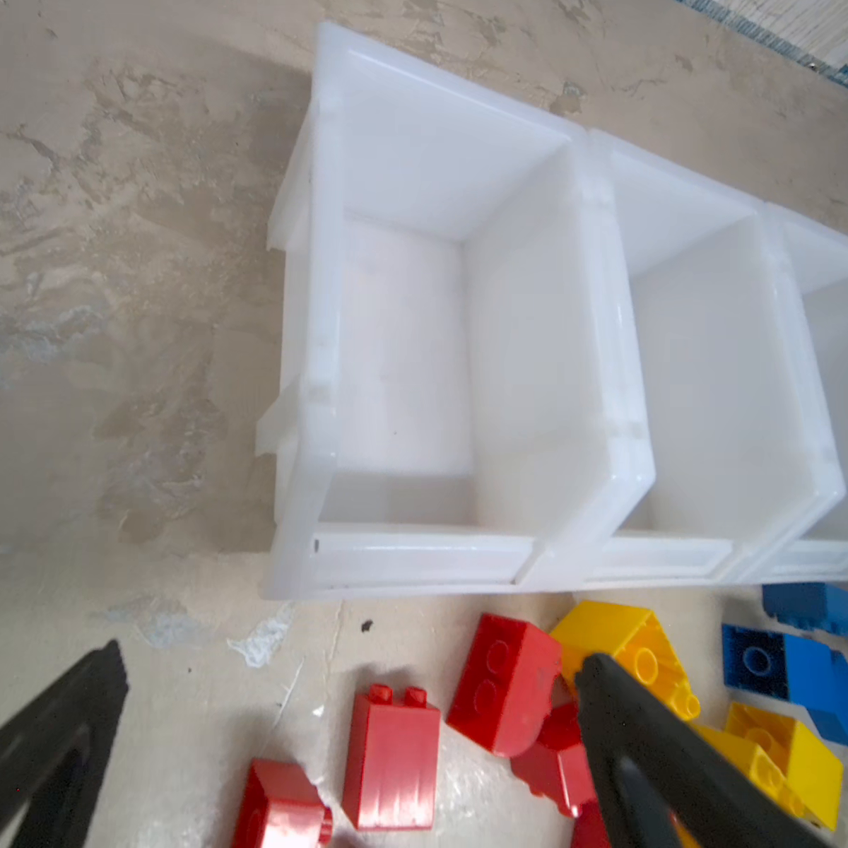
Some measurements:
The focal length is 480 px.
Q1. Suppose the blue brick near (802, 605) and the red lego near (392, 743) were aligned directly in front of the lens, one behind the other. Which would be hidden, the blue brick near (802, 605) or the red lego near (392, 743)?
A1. the blue brick

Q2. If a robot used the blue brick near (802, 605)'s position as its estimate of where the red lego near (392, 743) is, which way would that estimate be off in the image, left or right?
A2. right

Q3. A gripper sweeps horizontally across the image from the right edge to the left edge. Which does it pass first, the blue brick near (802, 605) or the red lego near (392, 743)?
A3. the blue brick

